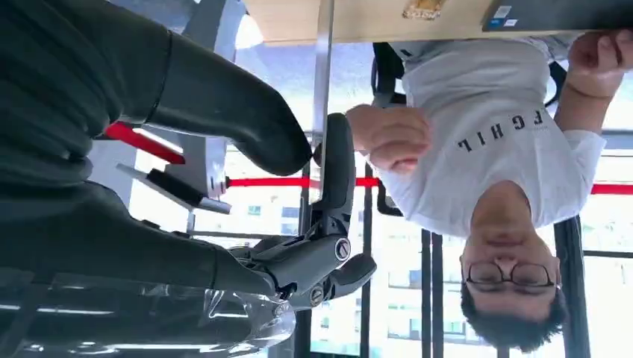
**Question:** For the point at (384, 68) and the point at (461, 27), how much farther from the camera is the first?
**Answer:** 0.402 meters

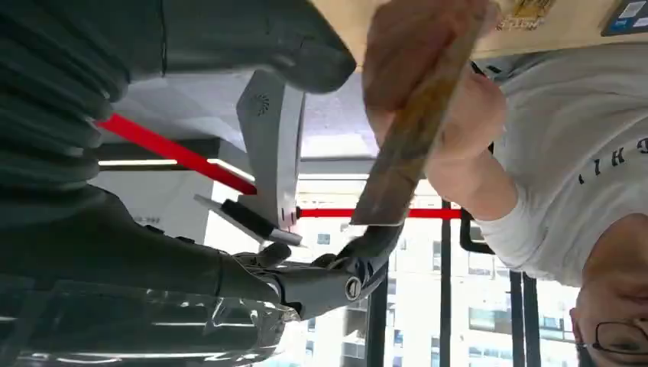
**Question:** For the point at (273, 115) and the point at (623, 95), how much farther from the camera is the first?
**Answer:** 0.710 meters

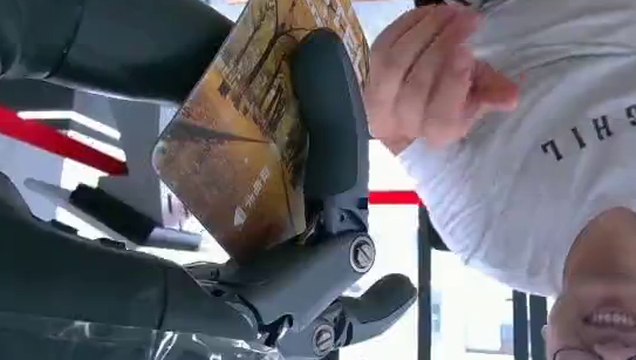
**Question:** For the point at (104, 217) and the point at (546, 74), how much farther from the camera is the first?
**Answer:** 0.363 meters

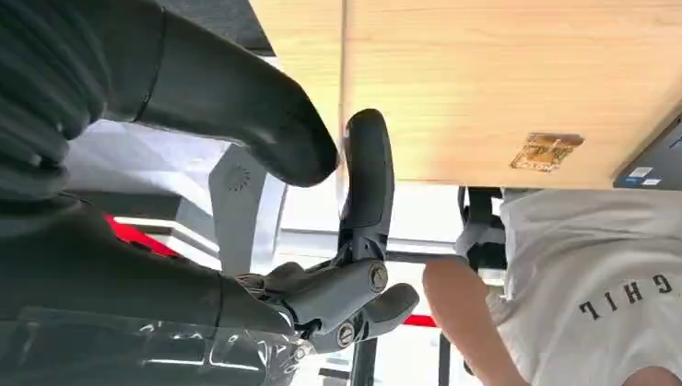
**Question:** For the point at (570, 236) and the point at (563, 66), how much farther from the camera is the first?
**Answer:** 0.412 meters

